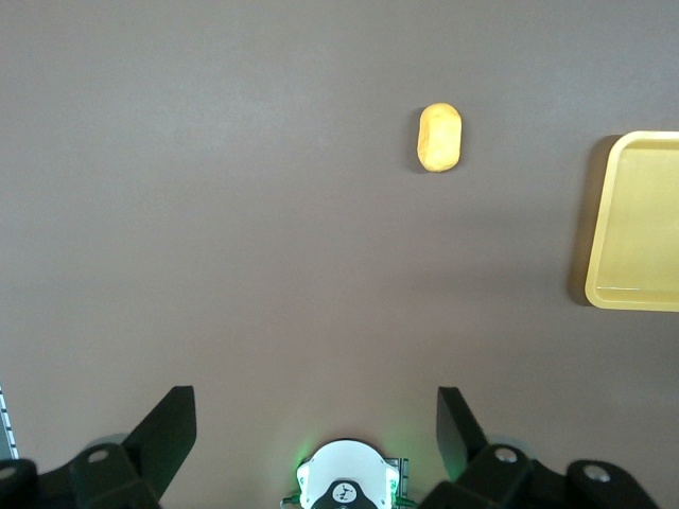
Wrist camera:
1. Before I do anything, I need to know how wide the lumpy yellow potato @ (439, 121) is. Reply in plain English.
Side to side, the width of the lumpy yellow potato @ (439, 121) is about 5.5 cm.
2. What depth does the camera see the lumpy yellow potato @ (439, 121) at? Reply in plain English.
The lumpy yellow potato @ (439, 121) lies at roughly 55.4 cm from the camera.
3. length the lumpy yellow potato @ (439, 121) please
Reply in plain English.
Along its longest axis, the lumpy yellow potato @ (439, 121) measures 9.2 cm.
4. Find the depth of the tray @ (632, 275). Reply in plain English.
The camera's distance to the tray @ (632, 275) comes out to 63.3 cm.
